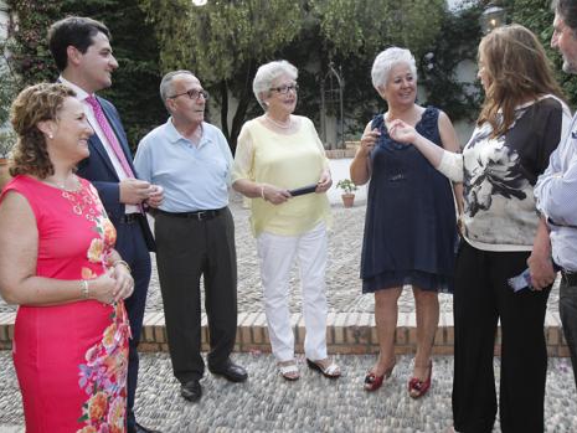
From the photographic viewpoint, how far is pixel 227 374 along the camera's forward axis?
130 inches

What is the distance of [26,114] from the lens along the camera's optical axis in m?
1.91

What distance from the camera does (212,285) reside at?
3.29m

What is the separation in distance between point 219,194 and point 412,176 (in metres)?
1.06

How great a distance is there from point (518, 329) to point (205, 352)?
2199mm

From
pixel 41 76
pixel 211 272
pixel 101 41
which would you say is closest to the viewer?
pixel 101 41

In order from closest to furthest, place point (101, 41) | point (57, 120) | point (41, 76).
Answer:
point (57, 120), point (101, 41), point (41, 76)

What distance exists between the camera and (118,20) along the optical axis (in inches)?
635

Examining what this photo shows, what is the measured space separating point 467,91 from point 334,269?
49.6ft

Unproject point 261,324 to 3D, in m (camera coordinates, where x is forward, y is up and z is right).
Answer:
(3.75, -0.71, -0.18)

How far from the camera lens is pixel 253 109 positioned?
18.7 m

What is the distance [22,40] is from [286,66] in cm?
1294

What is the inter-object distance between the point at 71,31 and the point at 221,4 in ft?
40.7

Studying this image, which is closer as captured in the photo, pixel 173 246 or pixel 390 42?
pixel 173 246

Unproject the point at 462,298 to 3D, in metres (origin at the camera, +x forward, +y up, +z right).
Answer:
(2.40, -0.35, 0.74)

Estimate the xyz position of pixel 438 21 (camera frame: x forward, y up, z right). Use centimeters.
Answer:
(1749, 604, 466)

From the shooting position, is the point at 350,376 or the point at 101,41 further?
the point at 350,376

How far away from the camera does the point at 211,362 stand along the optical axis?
337 centimetres

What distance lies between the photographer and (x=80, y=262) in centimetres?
191

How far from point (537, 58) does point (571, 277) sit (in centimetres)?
87

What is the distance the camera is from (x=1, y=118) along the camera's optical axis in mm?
12922

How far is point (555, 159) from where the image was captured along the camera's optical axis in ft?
6.03

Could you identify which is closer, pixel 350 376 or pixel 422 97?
pixel 350 376
